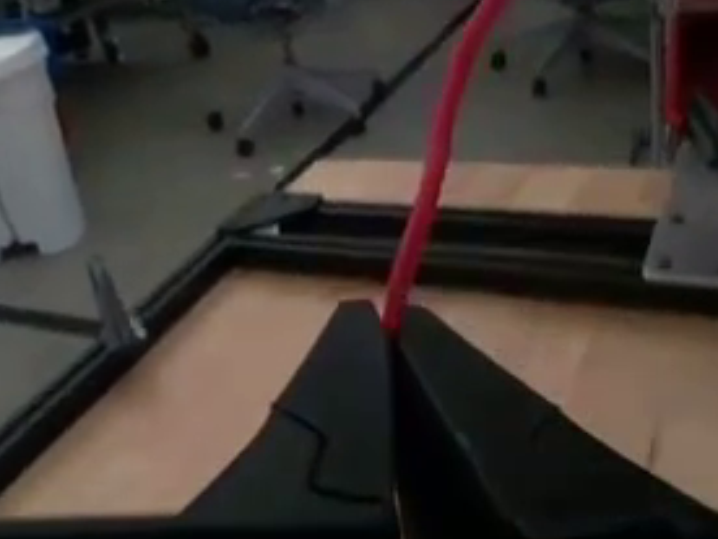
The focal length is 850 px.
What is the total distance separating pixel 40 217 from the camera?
242.8 cm

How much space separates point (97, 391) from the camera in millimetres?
494

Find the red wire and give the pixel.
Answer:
(394, 303)

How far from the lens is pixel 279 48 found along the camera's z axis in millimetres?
3956

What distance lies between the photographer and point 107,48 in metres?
4.118

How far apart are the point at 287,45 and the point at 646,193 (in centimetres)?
265.3

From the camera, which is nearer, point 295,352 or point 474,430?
point 474,430

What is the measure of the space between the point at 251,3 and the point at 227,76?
981 millimetres

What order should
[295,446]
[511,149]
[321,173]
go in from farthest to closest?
[511,149], [321,173], [295,446]

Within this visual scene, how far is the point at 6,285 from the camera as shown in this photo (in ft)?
7.669

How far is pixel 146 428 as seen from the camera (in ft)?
1.535

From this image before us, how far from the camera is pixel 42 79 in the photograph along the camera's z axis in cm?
229.5

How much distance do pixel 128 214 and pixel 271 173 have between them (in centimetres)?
47.1

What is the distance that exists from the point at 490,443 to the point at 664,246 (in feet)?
1.487

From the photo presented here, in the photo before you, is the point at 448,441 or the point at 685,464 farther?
the point at 685,464

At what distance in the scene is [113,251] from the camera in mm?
2419

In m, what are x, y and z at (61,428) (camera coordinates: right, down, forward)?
(-0.167, 0.088, 0.472)

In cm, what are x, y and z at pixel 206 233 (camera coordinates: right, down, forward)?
(-44.2, -10.8, 241.6)
